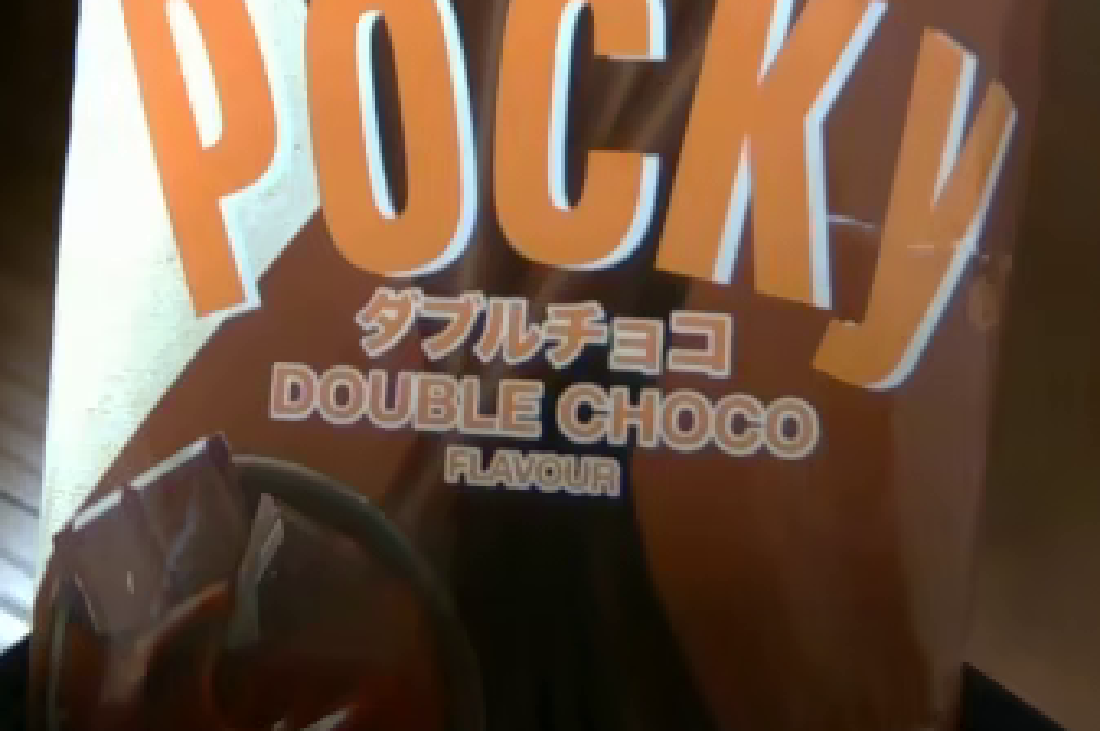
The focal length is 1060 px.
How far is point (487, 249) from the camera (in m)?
0.071
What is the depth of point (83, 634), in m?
0.073
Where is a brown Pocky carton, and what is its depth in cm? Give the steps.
Position in the image: (563, 11)
Opposite edges: (61, 286), (992, 353)
Apparent size = sqrt((992 - 61)**2 + (353 - 286)**2) = 933 px
Physical size ~ 6.4 cm
Depth = focal length * physical size / apparent size = 1060 * 6.4 / 933 = 7.3 cm
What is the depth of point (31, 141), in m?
0.150
